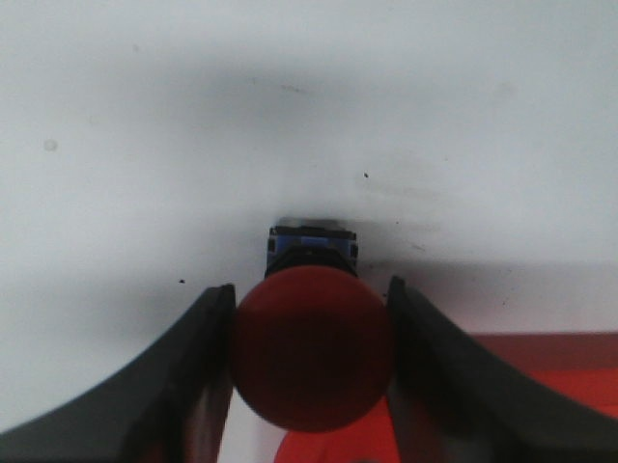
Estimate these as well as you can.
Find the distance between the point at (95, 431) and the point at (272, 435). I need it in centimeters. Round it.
Roughly 14 cm

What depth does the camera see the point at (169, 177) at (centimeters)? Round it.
Roughly 17 cm

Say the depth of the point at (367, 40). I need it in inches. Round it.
Roughly 7 in

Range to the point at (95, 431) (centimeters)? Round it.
Roughly 6 cm

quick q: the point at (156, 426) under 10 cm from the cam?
Yes

